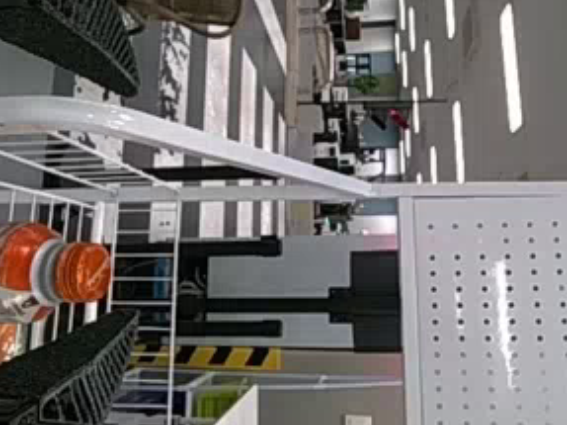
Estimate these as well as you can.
The camera sees point (398, 337) at a depth of 137 cm.
From where the picture was taken, point (334, 414) is about 201 cm away.
The 3D distance between point (398, 337) and point (178, 68) comes to 236 cm.
